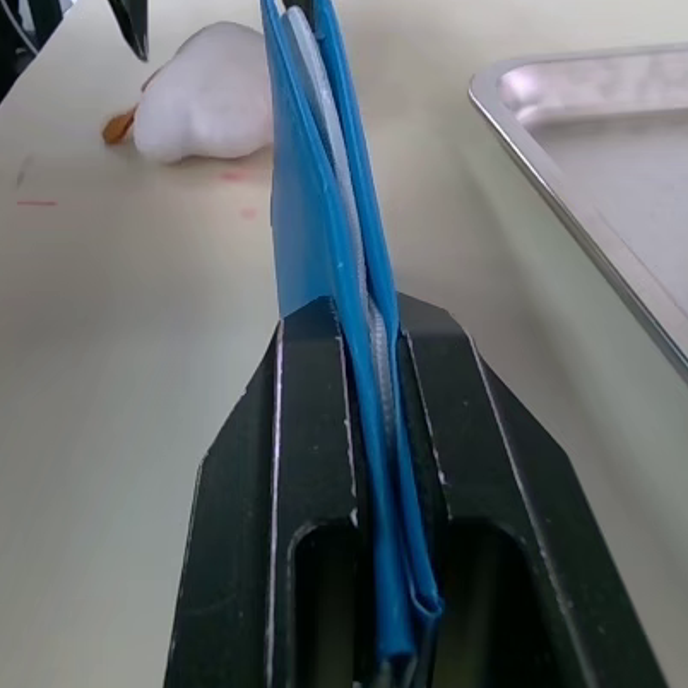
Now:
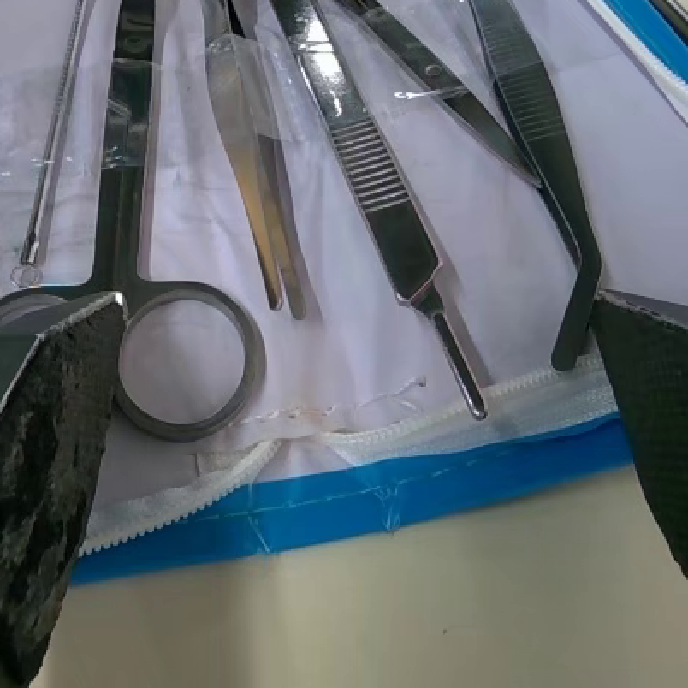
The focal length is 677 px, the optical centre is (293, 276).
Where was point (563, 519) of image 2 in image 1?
out of view
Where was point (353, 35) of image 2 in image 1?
hidden
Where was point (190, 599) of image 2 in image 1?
out of view
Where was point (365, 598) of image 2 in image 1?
out of view
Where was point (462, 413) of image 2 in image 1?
out of view
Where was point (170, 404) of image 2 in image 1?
out of view
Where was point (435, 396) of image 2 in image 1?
out of view
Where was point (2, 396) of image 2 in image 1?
on the gripper
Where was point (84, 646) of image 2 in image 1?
out of view
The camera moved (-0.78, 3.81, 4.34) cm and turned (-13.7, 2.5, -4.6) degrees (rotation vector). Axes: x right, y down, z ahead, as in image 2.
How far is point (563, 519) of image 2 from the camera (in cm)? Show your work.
Match in image 1: out of view, so can't triangulate
Depth ≈ 8.9 cm
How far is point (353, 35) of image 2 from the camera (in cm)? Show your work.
Match in image 1: hidden, so can't triangulate
Depth ≈ 15.2 cm
